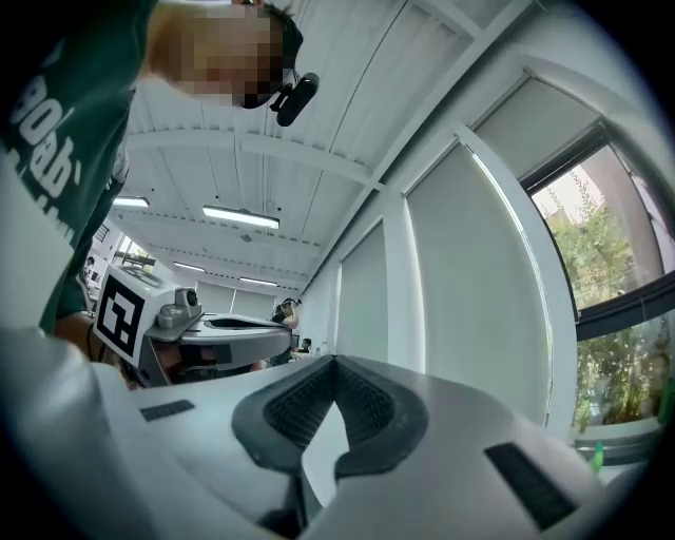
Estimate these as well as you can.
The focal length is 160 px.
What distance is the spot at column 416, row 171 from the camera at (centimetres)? 114.2cm
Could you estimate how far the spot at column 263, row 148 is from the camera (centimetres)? 107.8cm
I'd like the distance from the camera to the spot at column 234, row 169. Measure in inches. 54.4in
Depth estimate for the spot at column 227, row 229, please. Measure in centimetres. 229.9cm
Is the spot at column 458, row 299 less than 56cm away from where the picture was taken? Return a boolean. false
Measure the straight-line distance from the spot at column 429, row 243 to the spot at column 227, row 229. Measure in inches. 112.9in
